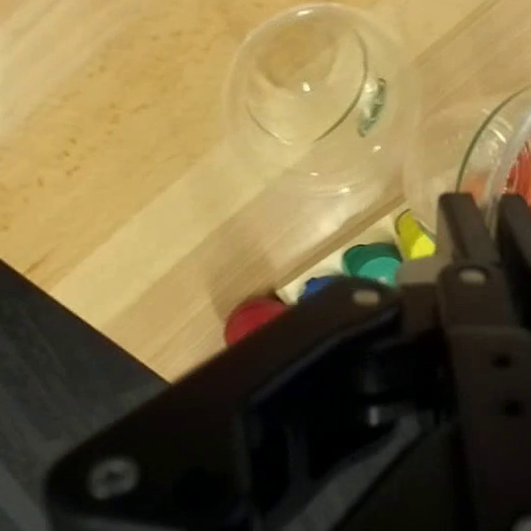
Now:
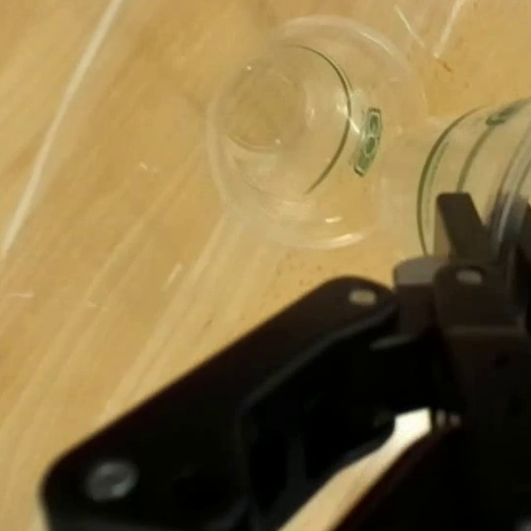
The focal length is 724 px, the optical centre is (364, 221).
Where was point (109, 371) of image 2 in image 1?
out of view
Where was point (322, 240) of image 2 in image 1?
out of view
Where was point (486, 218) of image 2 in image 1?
on the gripper
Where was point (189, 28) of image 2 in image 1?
out of view
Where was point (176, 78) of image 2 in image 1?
out of view
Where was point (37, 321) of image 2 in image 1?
out of view
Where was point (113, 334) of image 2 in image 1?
out of view
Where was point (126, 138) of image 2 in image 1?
out of view
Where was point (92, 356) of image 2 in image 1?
out of view
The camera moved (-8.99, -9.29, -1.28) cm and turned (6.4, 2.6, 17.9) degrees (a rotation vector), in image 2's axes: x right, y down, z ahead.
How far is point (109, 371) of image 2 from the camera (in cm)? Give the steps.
Match in image 1: out of view, so can't triangulate
Depth by eye ≈ 40.2 cm
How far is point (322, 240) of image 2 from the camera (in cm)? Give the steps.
Match in image 1: out of view, so can't triangulate
Depth by eye ≈ 42.7 cm
